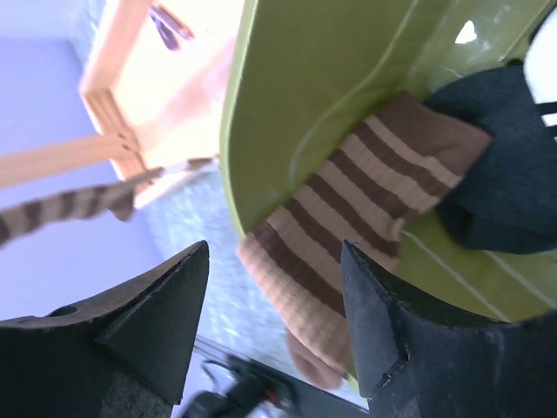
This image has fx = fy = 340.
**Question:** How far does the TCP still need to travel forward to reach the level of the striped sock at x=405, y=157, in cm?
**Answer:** ~7.8cm

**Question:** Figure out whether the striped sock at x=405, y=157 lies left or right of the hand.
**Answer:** right

